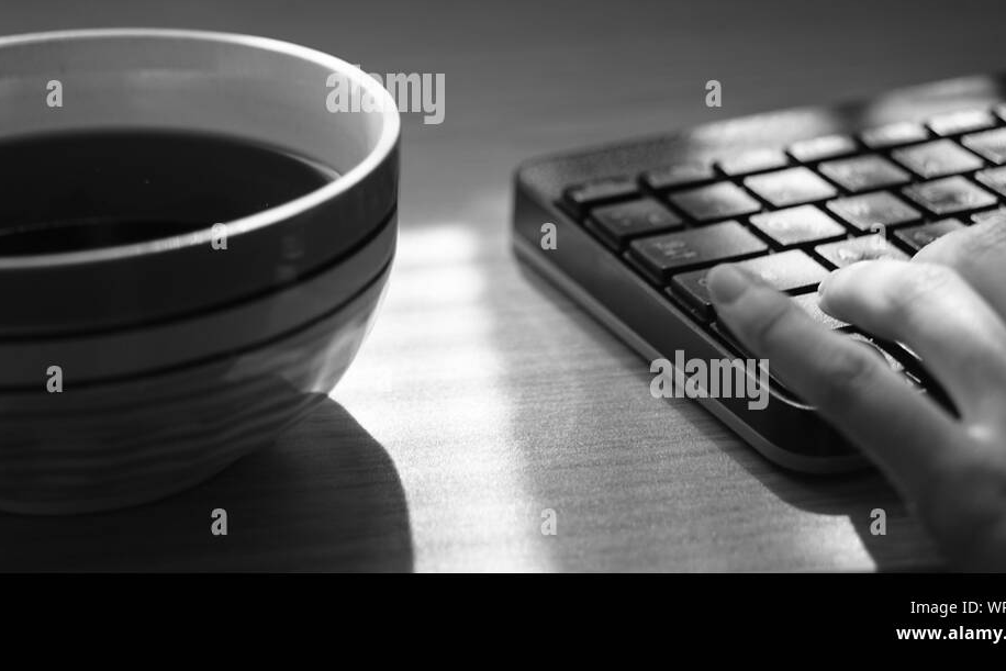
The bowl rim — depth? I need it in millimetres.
Approx. 409 mm.

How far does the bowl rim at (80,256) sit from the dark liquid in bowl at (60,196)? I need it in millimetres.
Approx. 75 mm.

